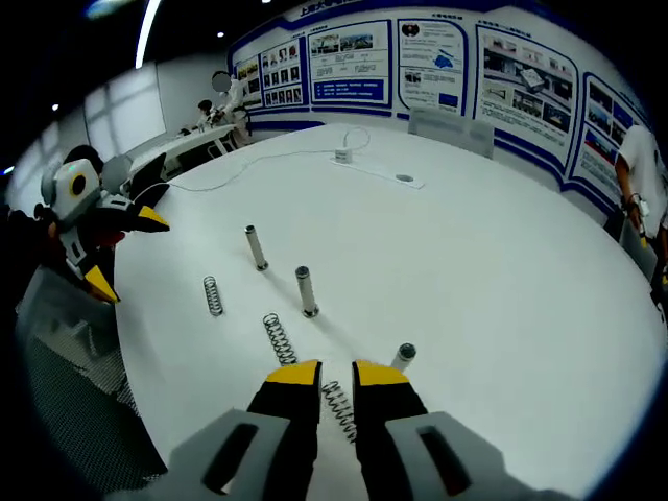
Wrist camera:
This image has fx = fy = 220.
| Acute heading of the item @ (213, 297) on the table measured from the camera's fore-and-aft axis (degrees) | 32° |
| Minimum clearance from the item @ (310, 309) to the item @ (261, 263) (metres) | 0.079 m |
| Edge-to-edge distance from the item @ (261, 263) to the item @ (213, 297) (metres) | 0.055 m |
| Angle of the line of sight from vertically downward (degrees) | 49° |
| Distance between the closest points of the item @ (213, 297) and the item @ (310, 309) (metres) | 0.092 m |
